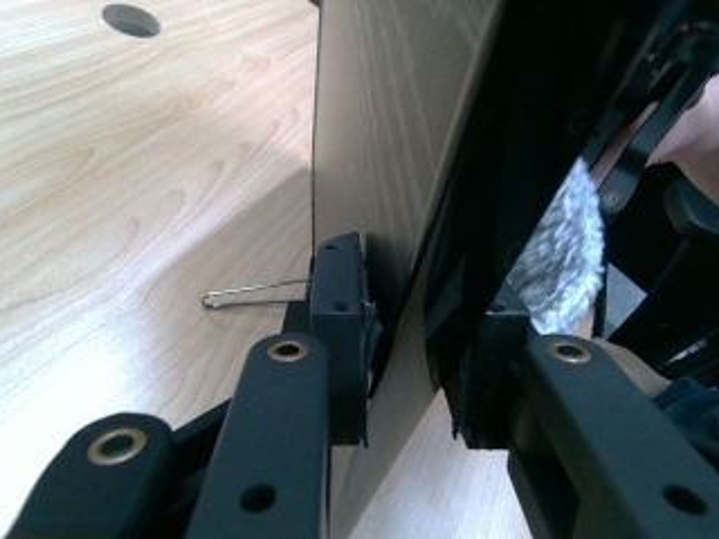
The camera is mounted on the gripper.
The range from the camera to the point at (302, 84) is 0.495 m.
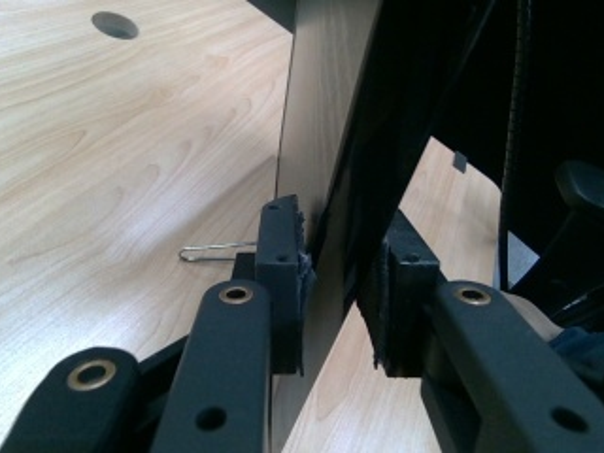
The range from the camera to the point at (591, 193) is 0.457 m.
